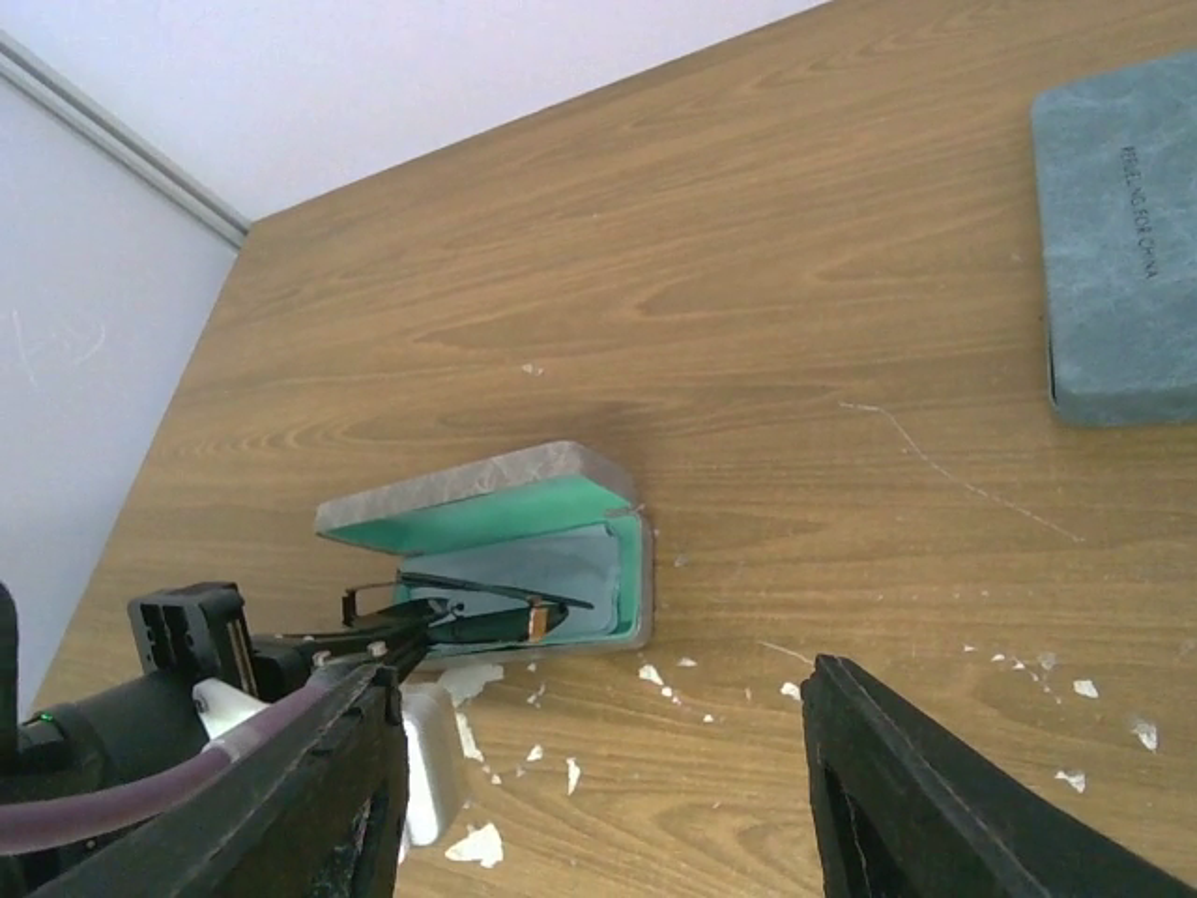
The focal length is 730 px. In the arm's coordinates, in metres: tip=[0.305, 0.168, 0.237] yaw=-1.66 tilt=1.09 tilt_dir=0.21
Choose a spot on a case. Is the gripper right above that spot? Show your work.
Case: at (490, 504)
Where the gripper would land: (915, 825)
Gap right in the image ≈ -0.148 m
Gap up in the image ≈ 0.137 m
Image right, in the arm's axes = (cos(yaw), sin(yaw)) = (cos(-1.66), sin(-1.66)) = (-0.089, -0.996)
Image up, in the arm's axes = (-sin(yaw), cos(yaw)) = (0.996, -0.089)
Move = gap right * image right + gap up * image up = -0.148 * (-0.089, -0.996) + 0.137 * (0.996, -0.089) = (0.150, 0.135) m
New position = tip + move = (0.305, 0.168) + (0.150, 0.135) = (0.455, 0.303) m
Length of the move = sqrt(0.150^2 + 0.135^2) = 0.202 m
Lined up (within 0.02 m)? 0.202 >= 0.02, so no
